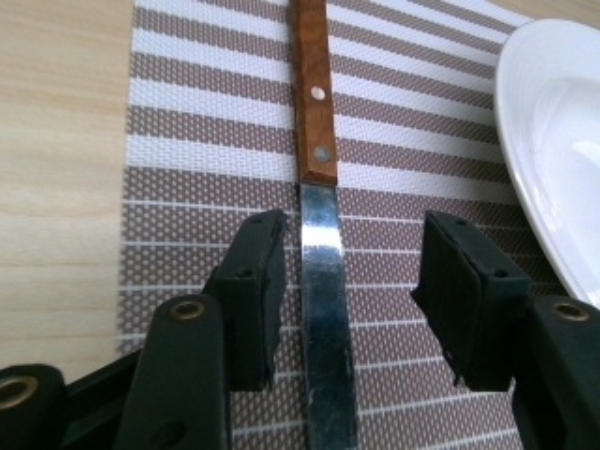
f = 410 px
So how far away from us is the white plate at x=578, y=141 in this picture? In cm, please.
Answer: Roughly 20.6 cm.
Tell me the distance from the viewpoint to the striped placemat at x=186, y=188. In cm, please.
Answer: It's about 12.7 cm away.
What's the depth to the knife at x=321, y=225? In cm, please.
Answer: Somewhere near 13.4 cm.
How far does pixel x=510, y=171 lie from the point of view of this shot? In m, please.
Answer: The camera is 0.134 m from pixel x=510, y=171.
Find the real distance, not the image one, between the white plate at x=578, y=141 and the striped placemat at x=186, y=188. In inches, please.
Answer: That's roughly 7.9 in.
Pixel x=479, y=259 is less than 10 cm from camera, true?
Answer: Yes
